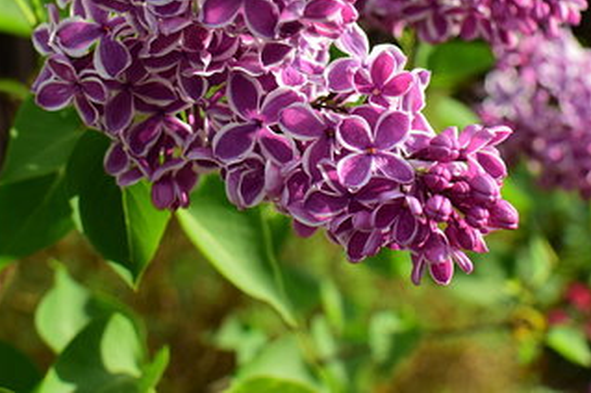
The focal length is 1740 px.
| Distance (the sunlit leaf @ <236, 245>, the green leaf @ <113, 212>) (centimeters) | 4 |
| distance camera to the green leaf @ <113, 212> (centimeters) | 43 |
| the sunlit leaf @ <236, 245> camera range (centimeters) | 46 |
| the surface at <551, 169> minus the surface at <102, 236> depth (centimeters) | 18 |
